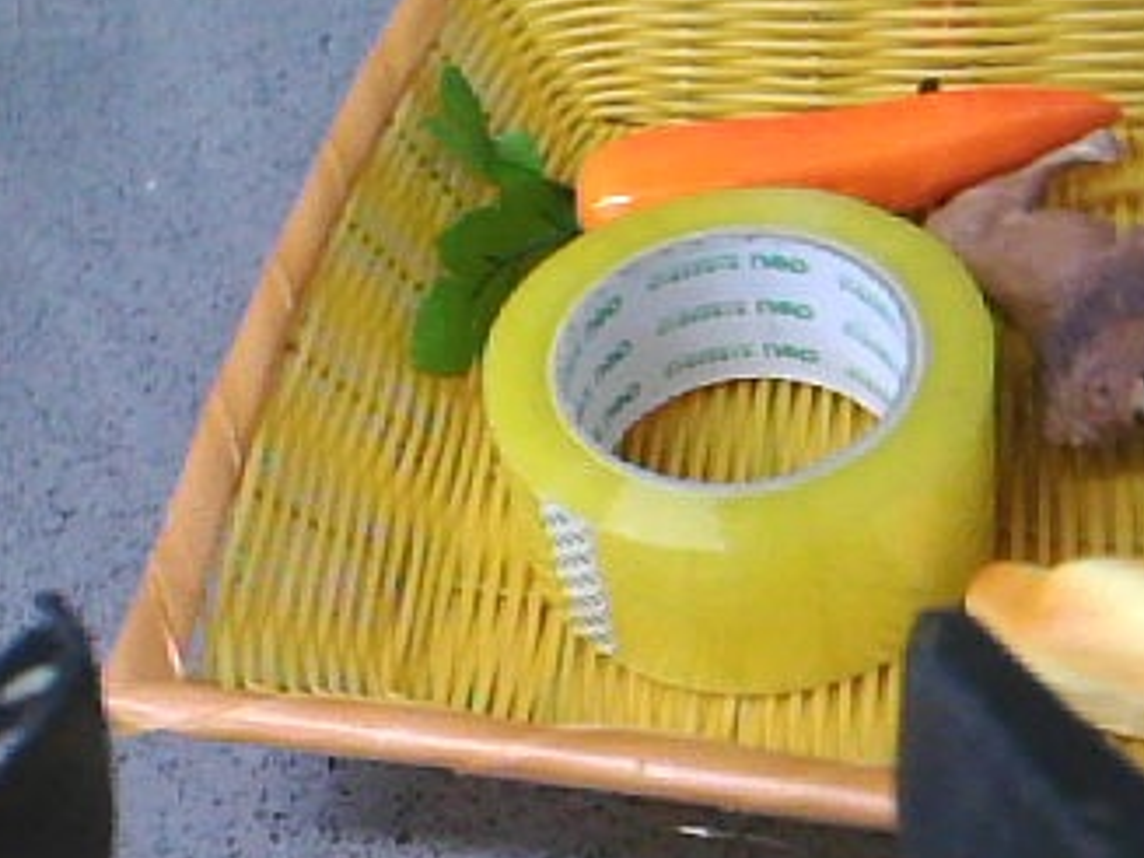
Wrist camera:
Where should a highlight box go to cover the tape, left or right?
1: left
2: right
-> 2
The tape sits toward which compass direction, east or west, if this photo was taken with the camera level and looking south?
1: east
2: west
-> 2
